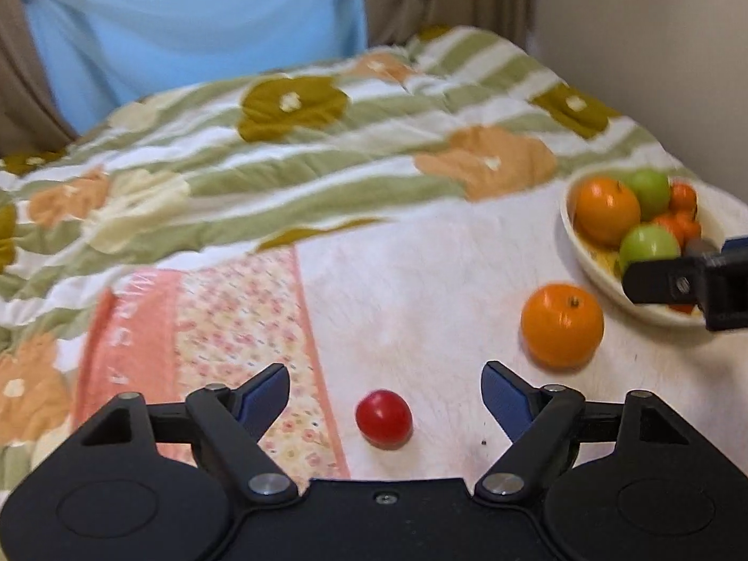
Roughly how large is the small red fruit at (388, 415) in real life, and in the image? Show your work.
True size ≈ 3.2 cm
Opposite edges: (365, 439), (404, 400)
Size in pixels = sqrt((404 - 365)^2 + (439 - 400)^2) = 55 px
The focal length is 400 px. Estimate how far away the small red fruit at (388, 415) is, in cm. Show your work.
Depth = focal length * true size / size in pixels = 400 * 3.2 / 55 = 23.3 cm
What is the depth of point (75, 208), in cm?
65.2
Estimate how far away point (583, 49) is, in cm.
102.8
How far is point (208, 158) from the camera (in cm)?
74.6
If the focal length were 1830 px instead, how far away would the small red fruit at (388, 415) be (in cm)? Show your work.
Depth = focal length * true size / size in pixels = 1830 * 3.2 / 55 = 106.5 cm
